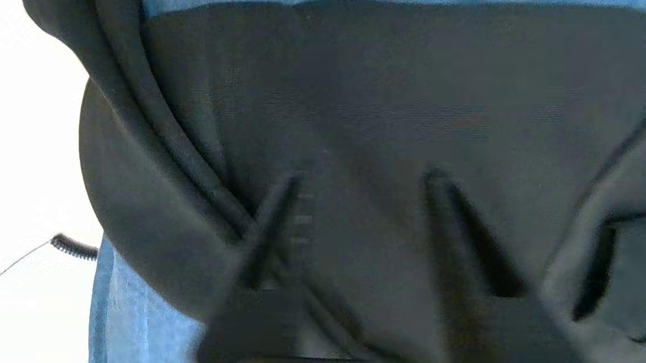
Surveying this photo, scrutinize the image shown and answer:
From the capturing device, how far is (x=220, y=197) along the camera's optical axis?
16.8 centimetres

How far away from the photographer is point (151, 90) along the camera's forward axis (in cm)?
16.1

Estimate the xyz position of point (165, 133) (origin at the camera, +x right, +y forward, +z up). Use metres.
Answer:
(-0.065, 0.164, 0.020)

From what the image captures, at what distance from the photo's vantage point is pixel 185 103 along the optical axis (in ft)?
0.532

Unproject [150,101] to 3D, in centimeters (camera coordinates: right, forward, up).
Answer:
(-7.0, 16.1, 3.3)

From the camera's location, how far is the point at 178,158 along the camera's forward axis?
166 mm

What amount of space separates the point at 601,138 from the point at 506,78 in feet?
0.189

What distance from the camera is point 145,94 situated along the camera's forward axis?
0.525ft

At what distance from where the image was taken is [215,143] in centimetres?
16.5

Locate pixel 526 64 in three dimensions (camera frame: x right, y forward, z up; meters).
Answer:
(0.087, 0.161, 0.050)

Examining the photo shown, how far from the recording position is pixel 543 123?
171 millimetres

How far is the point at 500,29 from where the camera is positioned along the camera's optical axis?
155mm

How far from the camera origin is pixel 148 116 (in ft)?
0.534
